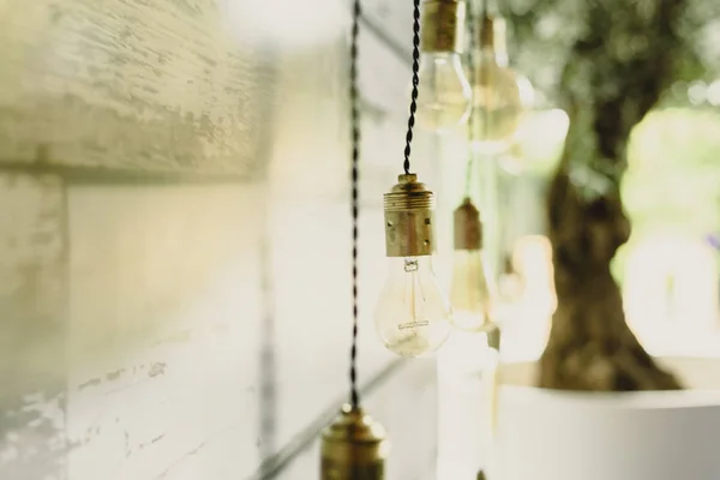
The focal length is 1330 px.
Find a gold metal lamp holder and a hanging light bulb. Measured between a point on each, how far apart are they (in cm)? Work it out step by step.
Gold metal lamp holder: pixel (409, 219), depth ~ 100.1 cm
Hanging light bulb: pixel (411, 275), depth ~ 103.6 cm
Offset across the image ~ 4.3 cm
Depth offset = 103.6 - 100.1 = 3.5 cm
Distance = sqrt(offset across the image**2 + depth offset**2) = sqrt(4.3**2 + 3.5**2) = 5.5 cm
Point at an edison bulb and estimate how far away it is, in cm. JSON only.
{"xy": [496, 91], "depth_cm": 144.8}
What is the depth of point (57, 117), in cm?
80.6
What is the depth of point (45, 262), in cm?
79.9
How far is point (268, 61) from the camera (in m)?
1.106
